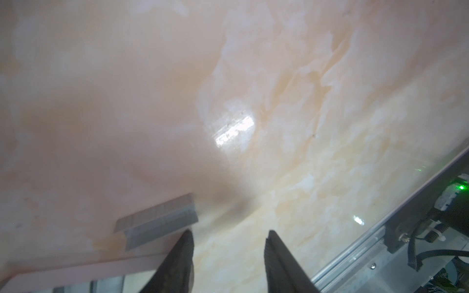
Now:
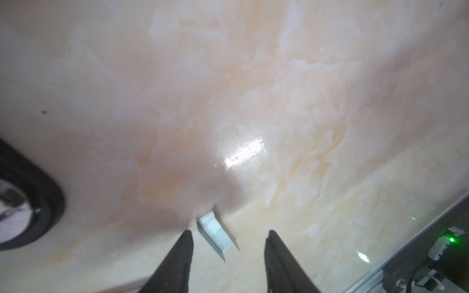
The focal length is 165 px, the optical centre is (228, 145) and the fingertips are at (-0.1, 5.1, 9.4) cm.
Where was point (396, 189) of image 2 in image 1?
[409, 128]
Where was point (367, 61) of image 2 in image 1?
out of view
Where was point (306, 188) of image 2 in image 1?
[298, 124]
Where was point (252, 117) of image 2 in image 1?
out of view
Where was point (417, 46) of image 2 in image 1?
out of view
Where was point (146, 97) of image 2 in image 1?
out of view
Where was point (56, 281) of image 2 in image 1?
out of view
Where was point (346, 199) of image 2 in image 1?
[349, 142]
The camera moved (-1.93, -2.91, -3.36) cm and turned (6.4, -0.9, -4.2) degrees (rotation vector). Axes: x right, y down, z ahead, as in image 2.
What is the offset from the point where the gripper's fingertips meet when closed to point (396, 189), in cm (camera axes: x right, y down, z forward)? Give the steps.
In image 1: (409, 128)
Lens distortion: small, but non-square pixels can throw off triangulation
Estimated depth ≈ 17.5 cm
Right of the camera ≈ 18.0 cm
Down from the camera ≈ 4.3 cm
Offset = (right, down, depth) − fingertips = (18.0, 4.3, 17.5) − (-0.1, 5.1, 9.4) = (18.1, -0.8, 8.1) cm
If I closed now, would that point be between the fingertips? no
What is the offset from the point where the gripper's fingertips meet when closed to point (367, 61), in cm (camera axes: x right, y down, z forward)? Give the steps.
In image 1: out of view, so can't triangulate
Estimated depth ≈ 11.2 cm
Right of the camera ≈ 9.5 cm
Down from the camera ≈ -5.4 cm
Offset = (right, down, depth) − fingertips = (9.5, -5.4, 11.2) − (-0.1, 5.1, 9.4) = (9.6, -10.5, 1.8) cm
If I closed now, would that point be between the fingertips? no
